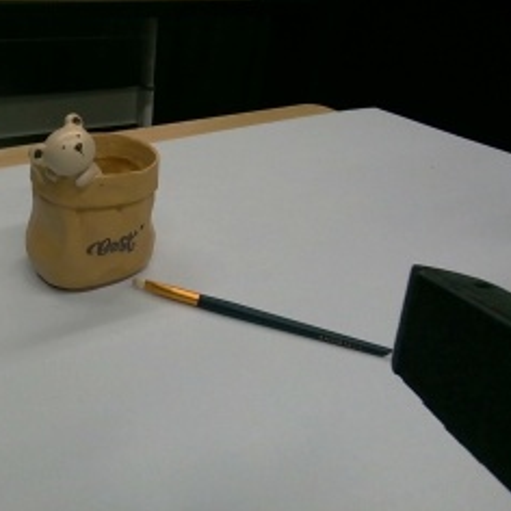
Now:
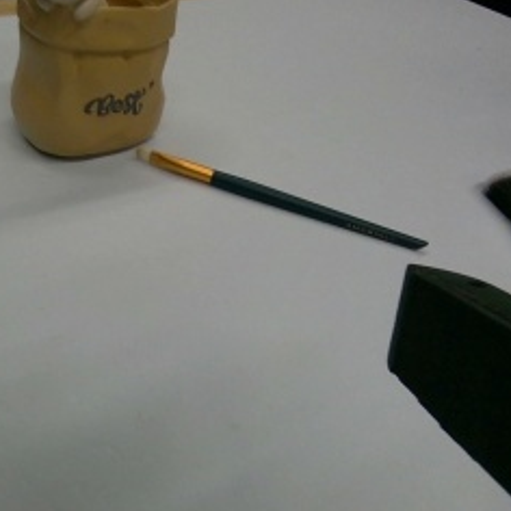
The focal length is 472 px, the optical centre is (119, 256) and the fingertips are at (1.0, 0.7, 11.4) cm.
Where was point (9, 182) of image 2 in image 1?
[24, 314]
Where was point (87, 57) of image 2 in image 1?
[87, 212]
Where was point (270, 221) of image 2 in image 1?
[252, 336]
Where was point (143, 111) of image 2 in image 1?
[137, 248]
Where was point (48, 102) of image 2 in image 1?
[57, 247]
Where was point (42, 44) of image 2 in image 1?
[50, 203]
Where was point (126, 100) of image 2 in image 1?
[121, 241]
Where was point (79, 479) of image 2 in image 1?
out of view
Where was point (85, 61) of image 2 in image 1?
[86, 215]
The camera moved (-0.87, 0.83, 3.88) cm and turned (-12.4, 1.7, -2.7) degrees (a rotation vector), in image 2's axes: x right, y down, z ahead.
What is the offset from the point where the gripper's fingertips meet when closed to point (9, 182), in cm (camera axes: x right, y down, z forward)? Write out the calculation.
In image 1: (24, 314)
Lens distortion: small
With the camera's turn undone = (24, 314) rotated by (12.4, -1.7, 2.7) degrees = (9, 207)
Disparity in y = 207 - 182 = 25 px
Pixels from centre = 207 - 256 = -49 px
Depth = (focal length * move down - pixels from centre * move ahead) / disparity = (472 * 0.83 - (-49) * 3.88) / 25 = (391.76 - (-190.12)) / 25 = 581.88 / 25 = 23.3 cm
Right of the camera = (x - centre x) * depth / focal length = (9 - 119) * 23.3 / 472 = -5.4 cm
Down from the camera = (y - centre y) * depth / focal length = (182 - 256) * 23.3 / 472 = -3.7 cm
Offset = (right, down, depth) - fingertips = (-5.4, -3.7, 23.3) - (1.0, 0.7, 11.4) = (-6.4, -4.4, 11.9) cm
Would closing now pinch that exact spot? no
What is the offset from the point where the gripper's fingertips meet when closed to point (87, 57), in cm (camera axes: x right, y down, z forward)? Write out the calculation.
In image 1: (87, 212)
Lens distortion: small
With the camera's turn undone = (87, 212) rotated by (12.4, -1.7, 2.7) degrees = (76, 103)
Disparity in y = 103 - 57 = 46 px
Pixels from centre = 103 - 256 = -153 px
Depth = (focal length * move down - pixels from centre * move ahead) / disparity = (472 * 0.83 - (-153) * 3.88) / 46 = (391.76 - (-593.64)) / 46 = 985.4 / 46 = 21.4 cm
Right of the camera = (x - centre x) * depth / focal length = (87 - 119) * 21.4 / 472 = -1.5 cm
Down from the camera = (y - centre y) * depth / focal length = (57 - 256) * 21.4 / 472 = -9.0 cm
Offset = (right, down, depth) - fingertips = (-1.5, -9.0, 21.4) - (1.0, 0.7, 11.4) = (-2.5, -9.7, 10.0) cm
Would closing now pinch that exact spot? no
